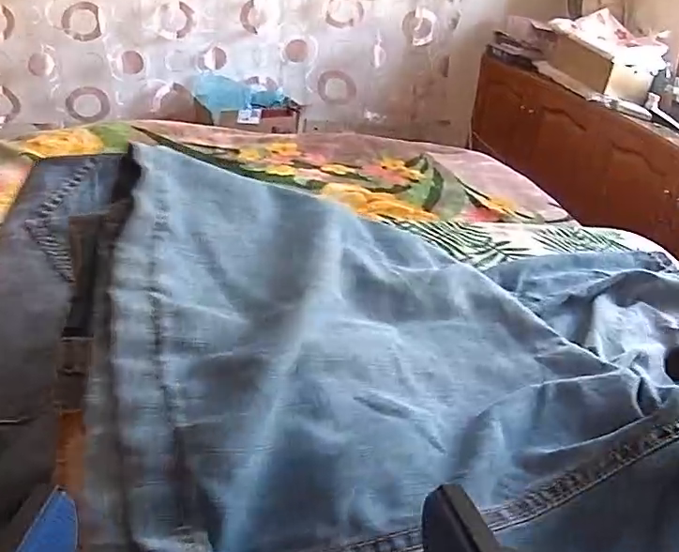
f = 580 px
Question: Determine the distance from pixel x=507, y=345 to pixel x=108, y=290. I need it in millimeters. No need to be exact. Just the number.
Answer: 212

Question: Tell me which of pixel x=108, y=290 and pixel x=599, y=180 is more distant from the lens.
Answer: pixel x=599, y=180

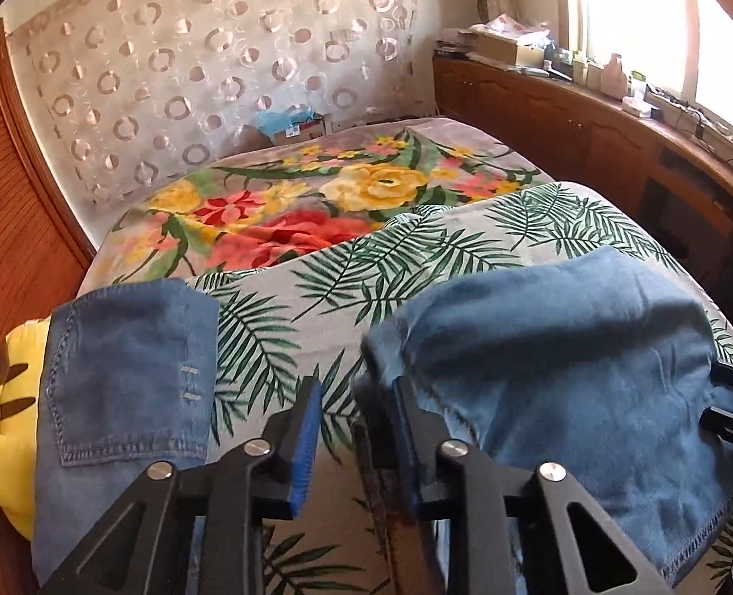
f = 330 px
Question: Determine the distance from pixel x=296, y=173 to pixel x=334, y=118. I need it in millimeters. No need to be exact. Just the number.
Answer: 950

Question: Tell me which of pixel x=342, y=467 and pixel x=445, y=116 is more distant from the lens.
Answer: pixel x=445, y=116

